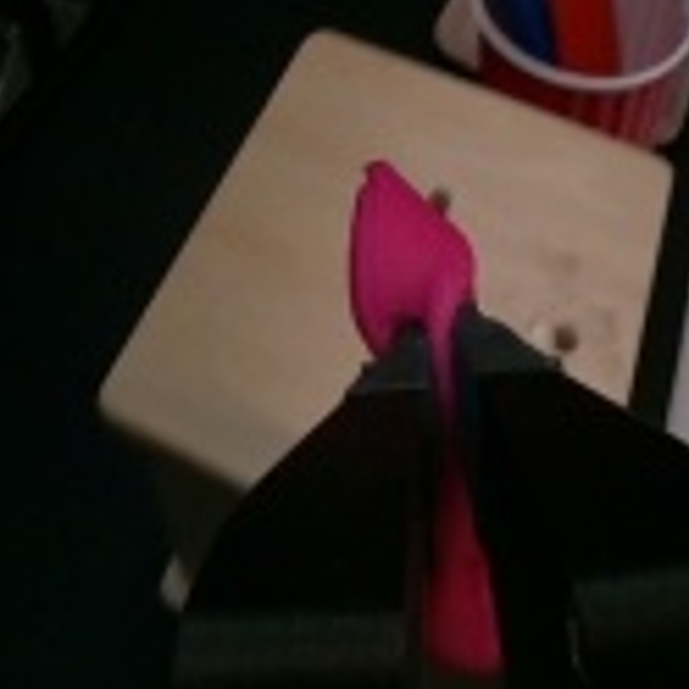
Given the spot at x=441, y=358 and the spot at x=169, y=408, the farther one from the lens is the spot at x=169, y=408.
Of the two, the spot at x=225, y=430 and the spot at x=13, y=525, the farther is the spot at x=13, y=525.
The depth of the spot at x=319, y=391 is 293 mm.
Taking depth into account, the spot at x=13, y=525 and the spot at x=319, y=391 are 196 mm apart.
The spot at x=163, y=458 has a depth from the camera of 296 mm.
